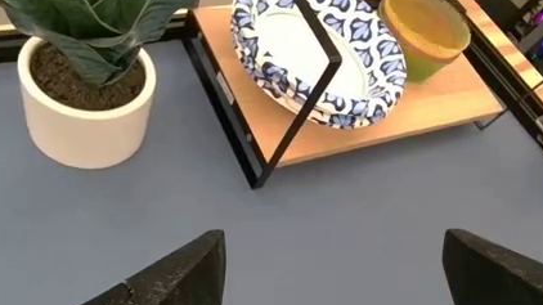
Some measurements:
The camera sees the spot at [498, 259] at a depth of 8.1 cm.
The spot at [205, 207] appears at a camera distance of 38.5 cm.
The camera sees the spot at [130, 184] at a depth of 37.1 cm.
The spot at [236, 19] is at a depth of 38.2 cm.
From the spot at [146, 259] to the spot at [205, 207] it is 7.1 cm.
